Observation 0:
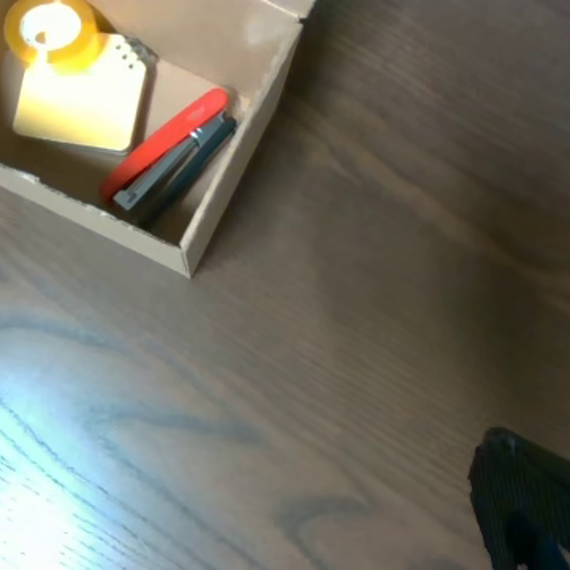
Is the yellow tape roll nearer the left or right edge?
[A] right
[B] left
B
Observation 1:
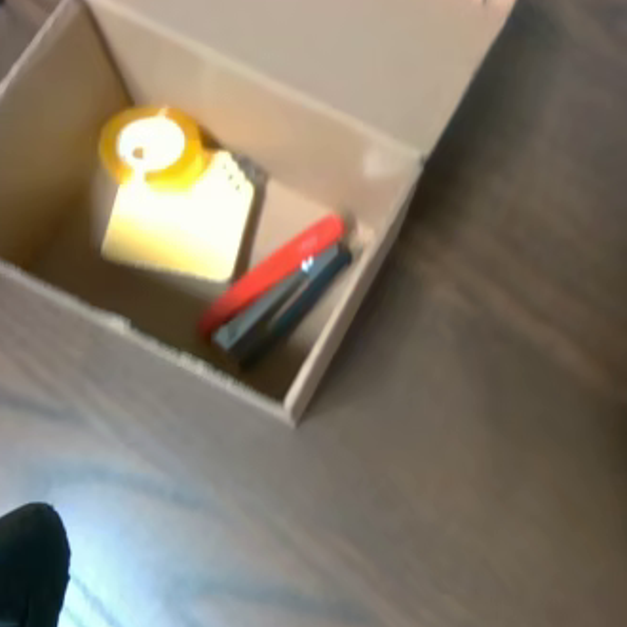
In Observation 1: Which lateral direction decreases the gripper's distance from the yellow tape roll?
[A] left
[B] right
A
